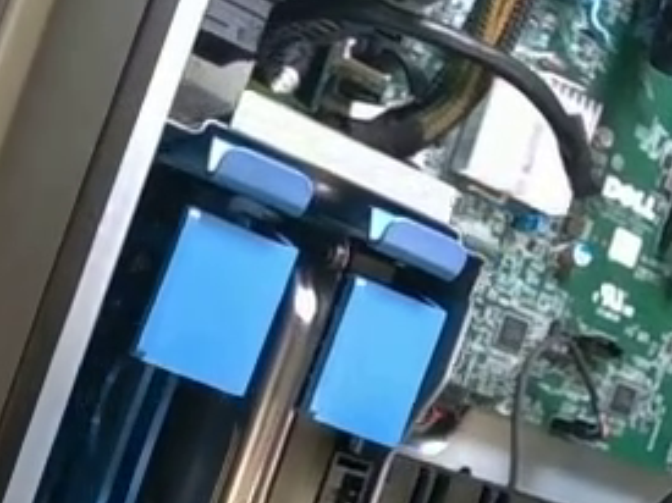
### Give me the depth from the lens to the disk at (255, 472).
17 cm

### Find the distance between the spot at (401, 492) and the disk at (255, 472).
9 cm

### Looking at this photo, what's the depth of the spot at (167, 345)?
15 cm

